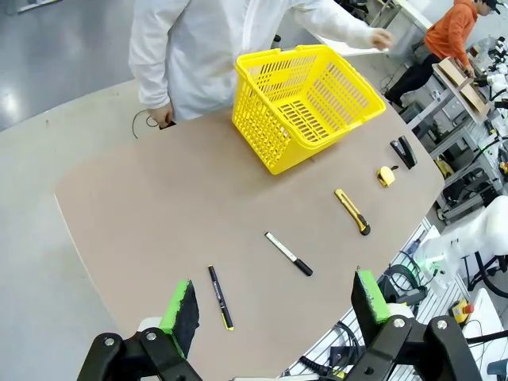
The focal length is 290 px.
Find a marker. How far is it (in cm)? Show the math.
Location: (284, 250)
Edge pixels: (266, 232), (311, 274)
Span in pixels = sqrt((311 - 266)**2 + (274 - 232)**2) = 62 px
Physical span ~ 13.8 cm
Depth = focal length * physical span / span in pixels = 290 * 13.8 / 62 = 64.5 cm
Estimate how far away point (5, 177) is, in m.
1.21
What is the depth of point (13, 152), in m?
1.28
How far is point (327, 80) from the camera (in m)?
0.77
